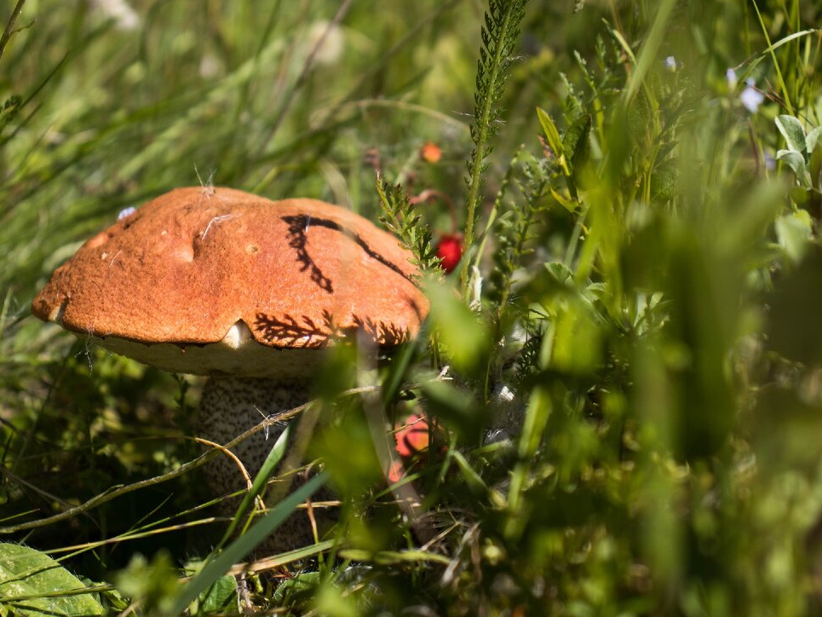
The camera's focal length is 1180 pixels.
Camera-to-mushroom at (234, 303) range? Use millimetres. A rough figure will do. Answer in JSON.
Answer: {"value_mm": 334}
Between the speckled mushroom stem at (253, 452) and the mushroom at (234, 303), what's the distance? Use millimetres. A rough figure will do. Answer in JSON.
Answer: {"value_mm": 68}
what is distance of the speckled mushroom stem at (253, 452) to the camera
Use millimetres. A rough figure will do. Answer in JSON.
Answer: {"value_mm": 381}
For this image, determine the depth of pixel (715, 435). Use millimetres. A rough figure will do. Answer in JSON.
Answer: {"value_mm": 253}
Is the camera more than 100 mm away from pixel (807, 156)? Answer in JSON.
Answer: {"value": true}
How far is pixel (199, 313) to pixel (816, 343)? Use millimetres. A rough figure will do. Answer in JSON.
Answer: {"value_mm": 169}
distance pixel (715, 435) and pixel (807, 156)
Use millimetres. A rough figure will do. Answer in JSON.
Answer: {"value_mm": 119}
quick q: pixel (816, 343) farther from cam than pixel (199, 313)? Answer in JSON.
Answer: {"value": false}
